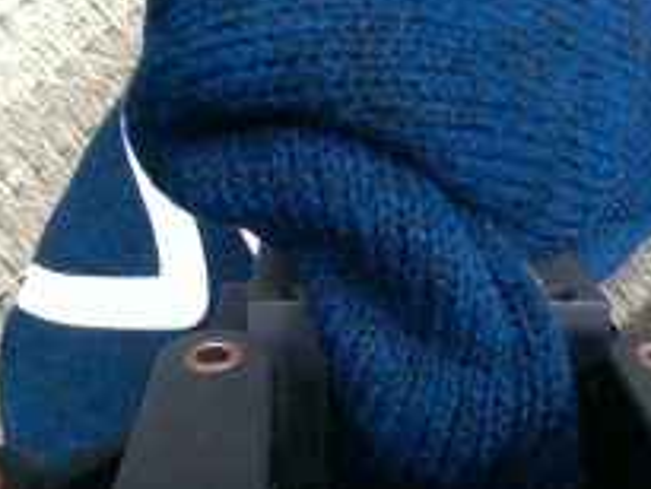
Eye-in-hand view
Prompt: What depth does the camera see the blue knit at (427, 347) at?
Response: 7.6 centimeters

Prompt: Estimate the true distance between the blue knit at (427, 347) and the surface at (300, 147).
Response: 2.6 centimeters

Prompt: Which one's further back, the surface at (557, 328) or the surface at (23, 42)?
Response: The surface at (23, 42)

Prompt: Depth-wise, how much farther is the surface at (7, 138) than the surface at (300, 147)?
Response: 15.7 centimeters

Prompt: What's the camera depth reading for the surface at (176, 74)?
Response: 7.6 centimeters

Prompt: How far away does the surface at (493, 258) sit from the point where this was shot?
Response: 7.8 centimeters

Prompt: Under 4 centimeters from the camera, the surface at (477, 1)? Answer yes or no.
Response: No

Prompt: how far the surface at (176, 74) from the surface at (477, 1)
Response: 3.5 centimeters

